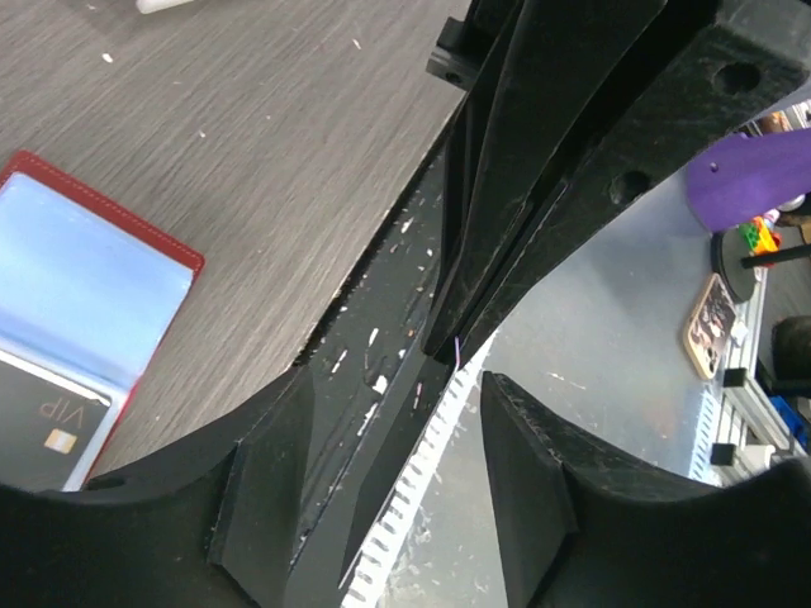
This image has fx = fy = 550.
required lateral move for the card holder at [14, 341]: Left
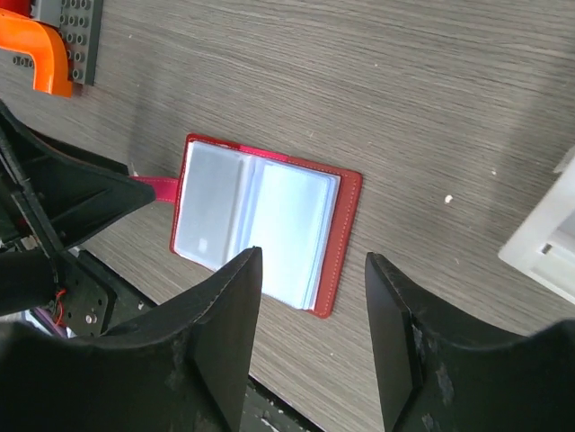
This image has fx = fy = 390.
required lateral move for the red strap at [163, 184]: Left
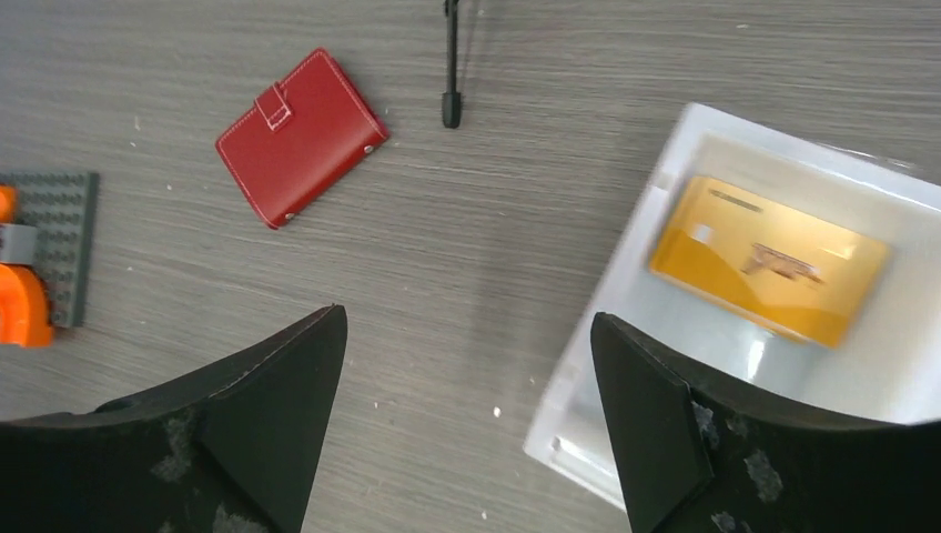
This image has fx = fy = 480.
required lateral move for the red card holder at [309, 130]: Left
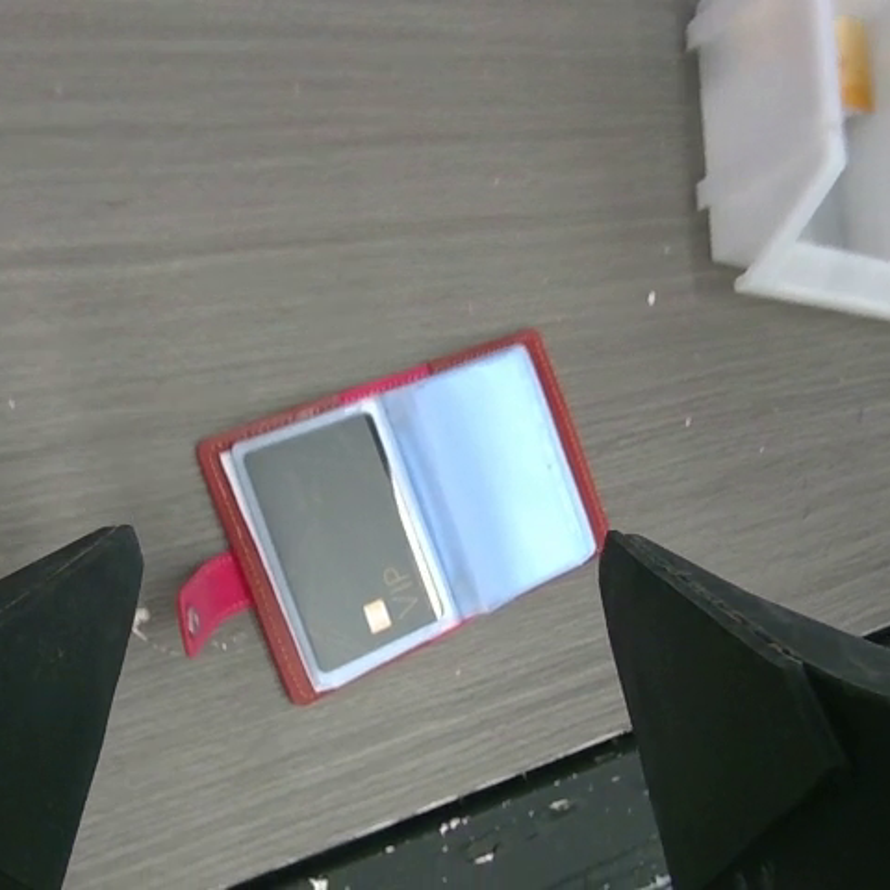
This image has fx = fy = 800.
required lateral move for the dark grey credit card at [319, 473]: Left
